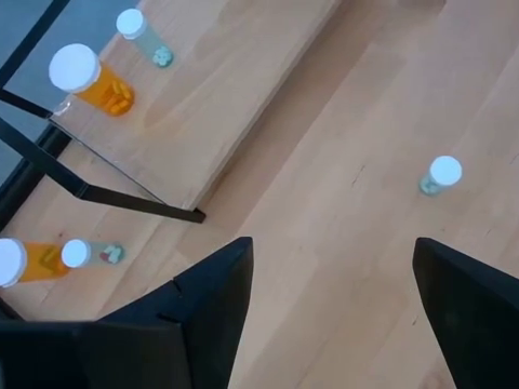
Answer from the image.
**displacement to the orange bottle at (82, 76), fingertip origin, gripper axes
[A] 205 mm left, 52 mm down, 230 mm forward [B] 205 mm left, 52 mm up, 230 mm forward [C] 205 mm right, 52 mm up, 230 mm forward [D] 205 mm right, 52 mm down, 230 mm forward**
[B] 205 mm left, 52 mm up, 230 mm forward

**find the forward offset of the white cap at (5, 257) from the fingertips along the gripper's pointing direction
[A] 196 mm [B] 111 mm**
[A] 196 mm

**Can you see if the white cap at (5, 257) is left of the fingertips?
[A] Yes [B] No**
[A] Yes

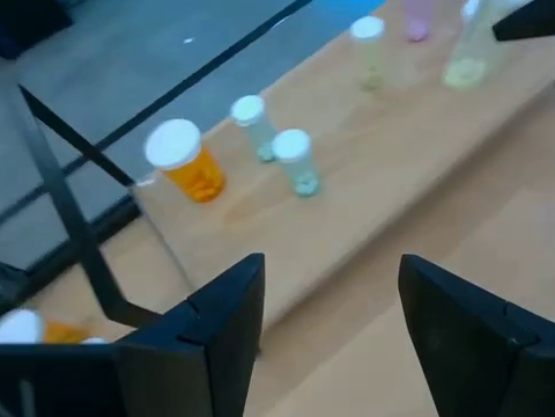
**displacement to the orange medicine bottle at (176, 152), fingertip origin, gripper axes
[A] 104 mm left, 0 mm up, 190 mm forward [B] 104 mm right, 0 mm up, 190 mm forward**
[A] 104 mm left, 0 mm up, 190 mm forward

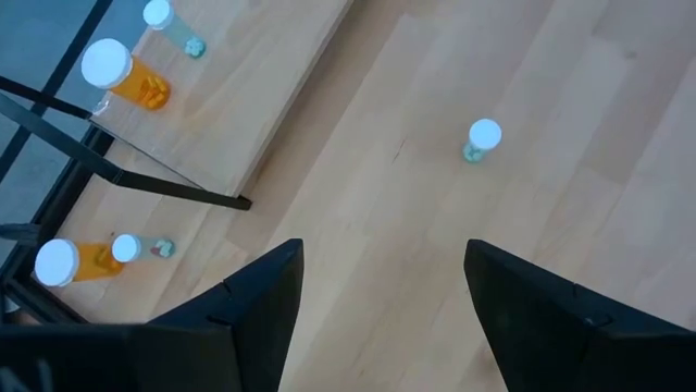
**displacement to the orange bottle at (114, 71), fingertip origin, gripper axes
[A] 223 mm left, 57 mm up, 234 mm forward [B] 223 mm right, 57 mm up, 234 mm forward [C] 223 mm right, 57 mm down, 234 mm forward [D] 223 mm left, 57 mm down, 234 mm forward**
[A] 223 mm left, 57 mm up, 234 mm forward

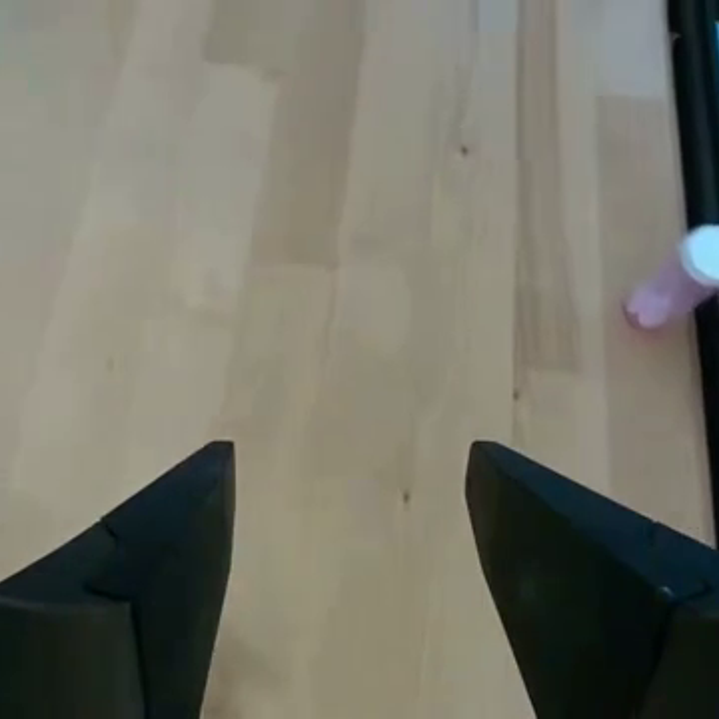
**displacement to the white cap, fingertip origin, gripper axes
[A] 173 mm left, 7 mm up, 183 mm forward [B] 173 mm right, 7 mm up, 183 mm forward**
[B] 173 mm right, 7 mm up, 183 mm forward

